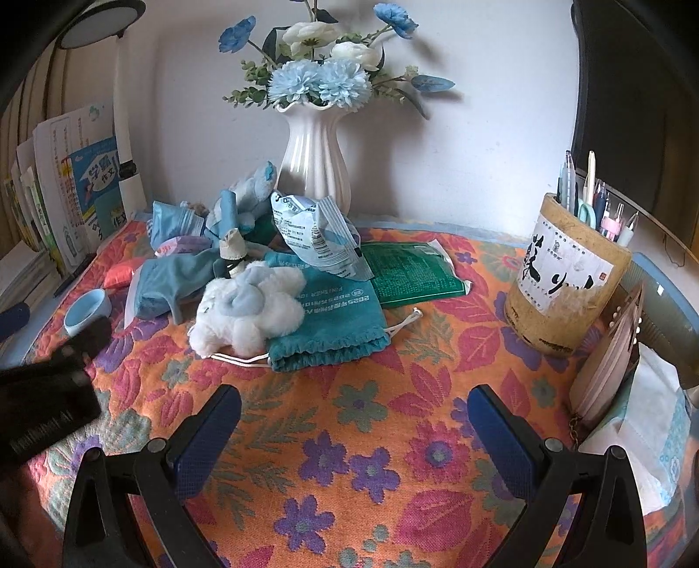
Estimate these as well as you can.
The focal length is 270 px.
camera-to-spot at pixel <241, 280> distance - 7 in
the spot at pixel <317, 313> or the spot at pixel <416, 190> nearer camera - the spot at pixel <317, 313>
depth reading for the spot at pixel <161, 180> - 15 in
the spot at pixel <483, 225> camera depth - 16 in
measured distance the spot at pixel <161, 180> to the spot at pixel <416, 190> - 18 in
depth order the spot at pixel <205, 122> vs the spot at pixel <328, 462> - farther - the spot at pixel <205, 122>
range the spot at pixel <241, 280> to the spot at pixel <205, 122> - 14 in
